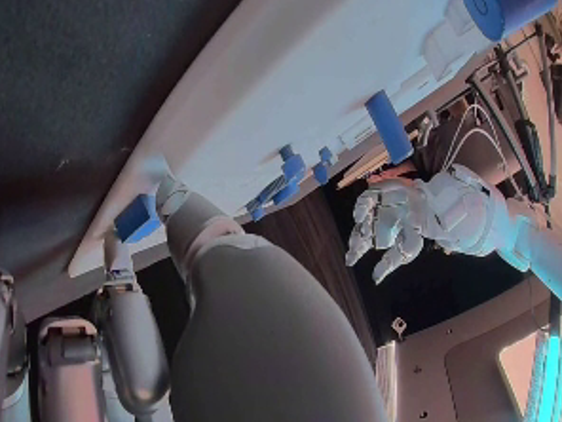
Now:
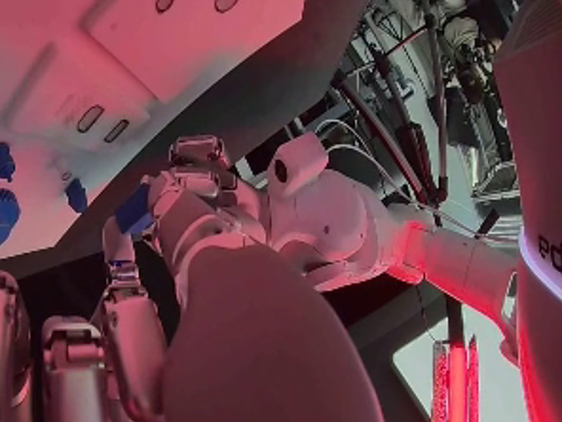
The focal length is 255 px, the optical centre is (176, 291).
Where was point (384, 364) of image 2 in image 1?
[488, 359]
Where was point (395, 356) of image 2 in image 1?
[500, 353]
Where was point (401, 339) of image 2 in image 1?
[508, 336]
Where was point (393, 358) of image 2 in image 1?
[498, 355]
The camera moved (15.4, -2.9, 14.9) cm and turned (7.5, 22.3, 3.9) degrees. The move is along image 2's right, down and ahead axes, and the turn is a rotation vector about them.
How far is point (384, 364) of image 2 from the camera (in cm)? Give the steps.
Same point in image 1: (488, 359)
Lens distortion: too large to triangulate
Depth by eye ≈ 186.3 cm
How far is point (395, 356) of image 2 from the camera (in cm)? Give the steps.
Same point in image 1: (500, 353)
Lens distortion: too large to triangulate
Depth by eye ≈ 175.6 cm
